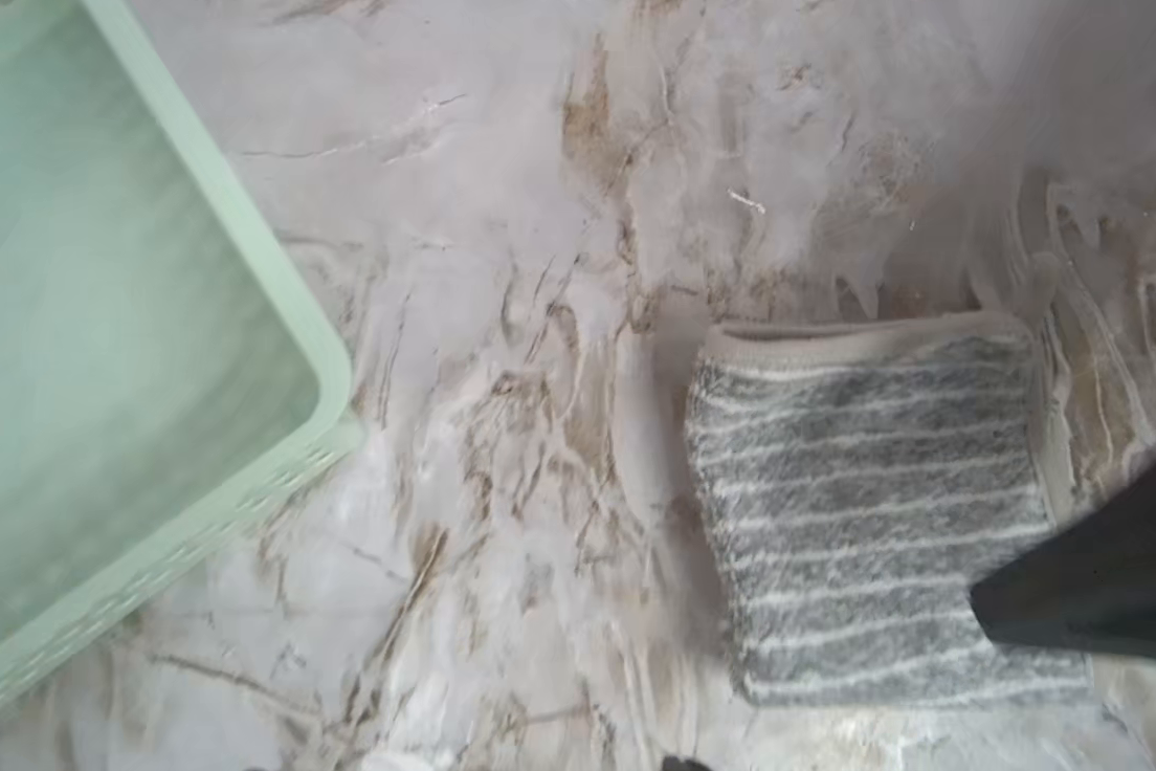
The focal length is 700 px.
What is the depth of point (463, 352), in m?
0.284
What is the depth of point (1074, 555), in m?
0.167
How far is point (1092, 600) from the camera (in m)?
0.163
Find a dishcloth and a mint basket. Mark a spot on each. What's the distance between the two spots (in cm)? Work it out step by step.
Dishcloth: at (869, 498), depth: about 26.7 cm
Mint basket: at (161, 110), depth: about 21.6 cm
Difference in the image plane: about 27.2 cm
Depth difference = 26.7 - 21.6 = 5.1 cm
Straight-line distance = sqrt(difference in the image plane^2 + depth difference^2) = sqrt(27.2^2 + 5.1^2) = 27.7 cm
